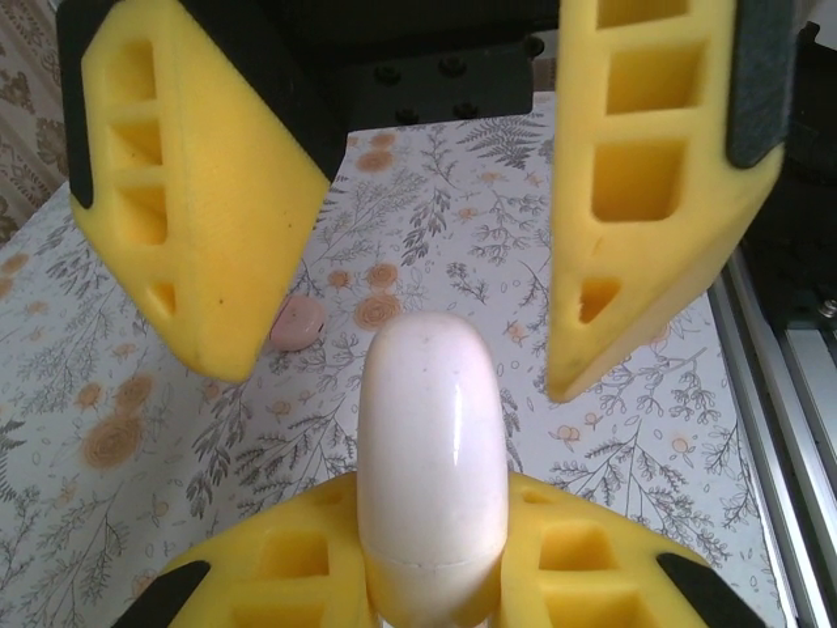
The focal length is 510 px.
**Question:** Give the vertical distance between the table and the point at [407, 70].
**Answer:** 0.260 m

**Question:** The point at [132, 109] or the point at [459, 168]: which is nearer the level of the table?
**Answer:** the point at [459, 168]

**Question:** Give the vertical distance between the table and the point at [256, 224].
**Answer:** 0.253 m

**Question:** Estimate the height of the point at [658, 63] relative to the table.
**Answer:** 0.282 m

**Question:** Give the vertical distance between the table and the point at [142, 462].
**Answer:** 0.000 m

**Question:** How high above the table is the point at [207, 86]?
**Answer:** 0.277 m

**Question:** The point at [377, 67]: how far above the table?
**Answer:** 0.261 m

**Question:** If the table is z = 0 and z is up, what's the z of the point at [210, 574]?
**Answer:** 0.251 m

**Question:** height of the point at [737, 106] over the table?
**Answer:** 0.280 m

